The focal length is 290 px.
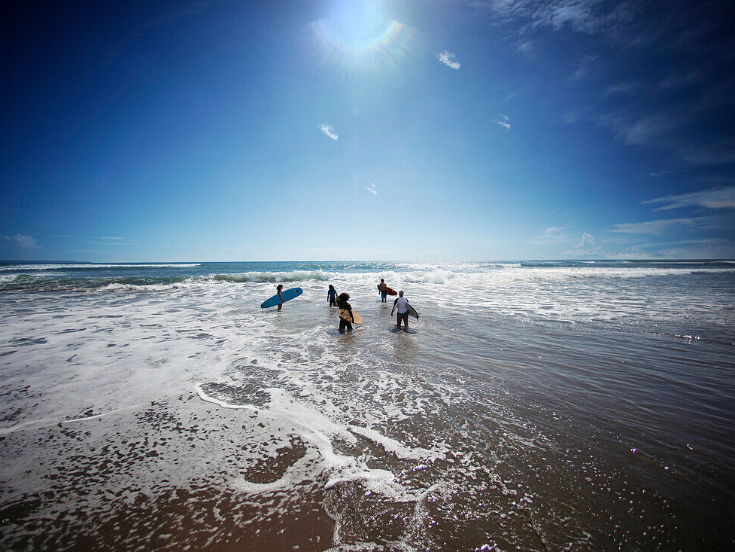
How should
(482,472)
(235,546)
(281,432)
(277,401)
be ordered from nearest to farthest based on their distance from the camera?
(235,546) → (482,472) → (281,432) → (277,401)

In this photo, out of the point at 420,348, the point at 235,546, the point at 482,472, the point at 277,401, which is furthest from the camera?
the point at 420,348

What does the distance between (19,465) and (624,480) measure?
756cm

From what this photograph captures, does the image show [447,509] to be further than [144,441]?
No

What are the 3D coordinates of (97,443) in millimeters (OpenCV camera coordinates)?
(-3980, 2465, 4026)

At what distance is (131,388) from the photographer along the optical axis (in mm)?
5791

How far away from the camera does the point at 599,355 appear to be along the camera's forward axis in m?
7.89

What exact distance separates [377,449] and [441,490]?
1.01 metres

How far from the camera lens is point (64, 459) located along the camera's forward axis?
367cm

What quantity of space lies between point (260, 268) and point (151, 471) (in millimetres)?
69688

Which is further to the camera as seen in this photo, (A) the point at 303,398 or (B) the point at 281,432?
(A) the point at 303,398

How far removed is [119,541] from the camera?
8.37ft

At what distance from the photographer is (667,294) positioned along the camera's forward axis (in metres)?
21.2

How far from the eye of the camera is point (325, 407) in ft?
17.0

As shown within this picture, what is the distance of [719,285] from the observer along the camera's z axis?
93.8ft

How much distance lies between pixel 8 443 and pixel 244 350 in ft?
15.7

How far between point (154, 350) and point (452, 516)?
29.1ft

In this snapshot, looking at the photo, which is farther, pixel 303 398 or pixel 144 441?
pixel 303 398

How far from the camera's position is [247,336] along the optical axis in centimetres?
1013

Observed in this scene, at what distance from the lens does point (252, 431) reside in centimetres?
439

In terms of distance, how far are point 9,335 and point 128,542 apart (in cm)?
1251

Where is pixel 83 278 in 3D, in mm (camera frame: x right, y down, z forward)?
(-36126, 423, 34713)

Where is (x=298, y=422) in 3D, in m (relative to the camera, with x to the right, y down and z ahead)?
(-1.17, 2.43, 4.68)
